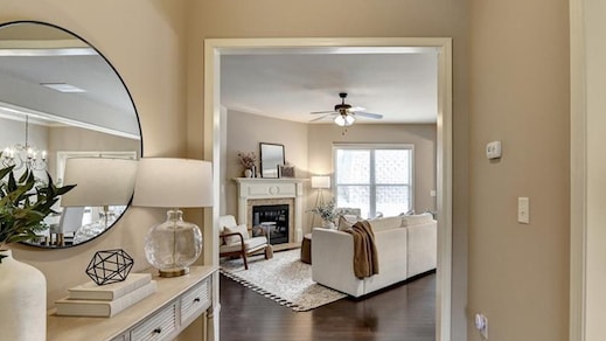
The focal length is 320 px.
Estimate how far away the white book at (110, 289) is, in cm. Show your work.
Edge pixels: (67, 297), (153, 281)
Physical size ≈ 33.7 cm
Size in pixels = √((153 − 67)² + (297 − 281)²) = 87 px
Distance from the camera = focal length × physical size ÷ size in pixels = 320 × 33.7 ÷ 87 = 124.0 cm
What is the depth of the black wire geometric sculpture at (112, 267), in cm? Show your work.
Edge pixels: (86, 267), (133, 267)
Physical size ≈ 20.3 cm
Size in pixels = 133 − 86 = 47 px
Distance from the camera = focal length × physical size ÷ size in pixels = 320 × 20.3 ÷ 47 = 138.2 cm
